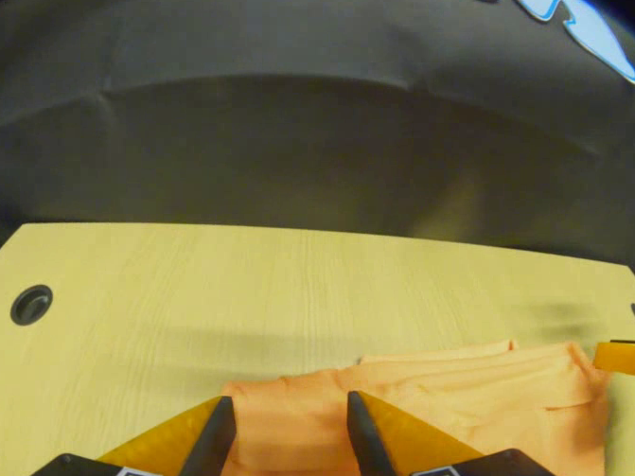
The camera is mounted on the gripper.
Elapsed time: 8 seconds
Query: Measure how far pixel column 44, row 316 and the point at column 434, row 395 are from each other.
Result: 14.2in.
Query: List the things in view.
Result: Orange cloth, wooden table, gripper fingers, dark backdrop, black round grommet
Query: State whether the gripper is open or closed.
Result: Open
Query: How do pixel column 485, row 273 and the point at column 434, row 395 compare, which is closer to the camera?
Result: The point at column 434, row 395.
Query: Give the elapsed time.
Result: 8 seconds
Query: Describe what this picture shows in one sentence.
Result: A gripper with orange and black fingers is over an orange cloth on a light wooden table, with a dark sheet of material behind it.
Query: Quick one: depth of pixel column 44, row 316?
Result: 7.8in.
